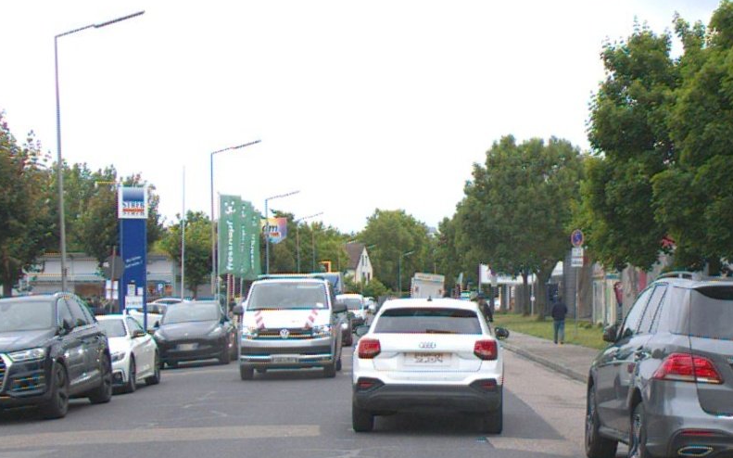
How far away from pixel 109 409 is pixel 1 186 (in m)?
17.2

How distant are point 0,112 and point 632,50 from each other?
700 inches

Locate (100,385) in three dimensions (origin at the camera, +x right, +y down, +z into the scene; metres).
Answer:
(-4.13, 2.33, 23.66)

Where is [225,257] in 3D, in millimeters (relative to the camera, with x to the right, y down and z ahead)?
(-7335, 1417, 79403)

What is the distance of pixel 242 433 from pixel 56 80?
81.5 ft

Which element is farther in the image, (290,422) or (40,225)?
(40,225)

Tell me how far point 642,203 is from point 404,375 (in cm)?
2568

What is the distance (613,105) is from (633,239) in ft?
12.4

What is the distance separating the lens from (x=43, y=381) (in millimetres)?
20598

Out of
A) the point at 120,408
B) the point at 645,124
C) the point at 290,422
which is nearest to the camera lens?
the point at 290,422

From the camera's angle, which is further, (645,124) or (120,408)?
(645,124)

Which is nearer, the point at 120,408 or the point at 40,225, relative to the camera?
the point at 120,408

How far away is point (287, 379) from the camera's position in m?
28.9

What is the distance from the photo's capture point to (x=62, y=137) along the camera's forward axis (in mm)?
40808

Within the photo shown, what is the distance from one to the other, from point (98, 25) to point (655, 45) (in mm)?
15581

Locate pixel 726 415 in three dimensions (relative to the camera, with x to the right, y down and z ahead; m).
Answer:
(2.72, 1.34, 11.13)

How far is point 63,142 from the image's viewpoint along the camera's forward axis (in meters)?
40.8

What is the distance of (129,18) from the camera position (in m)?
40.7

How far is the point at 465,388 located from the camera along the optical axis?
16.5 metres

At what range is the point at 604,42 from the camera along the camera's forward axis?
43790 millimetres

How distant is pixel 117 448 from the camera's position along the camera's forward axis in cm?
1614

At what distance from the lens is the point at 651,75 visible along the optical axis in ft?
139

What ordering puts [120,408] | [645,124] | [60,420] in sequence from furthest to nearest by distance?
[645,124] → [120,408] → [60,420]
